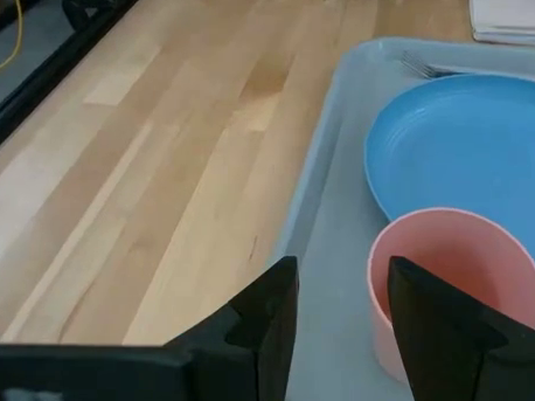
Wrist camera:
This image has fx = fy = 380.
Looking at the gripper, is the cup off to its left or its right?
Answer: right
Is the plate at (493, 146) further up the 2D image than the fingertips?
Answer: yes
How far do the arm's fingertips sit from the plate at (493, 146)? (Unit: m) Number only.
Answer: 0.339
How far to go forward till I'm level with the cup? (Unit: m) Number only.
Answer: 0.103
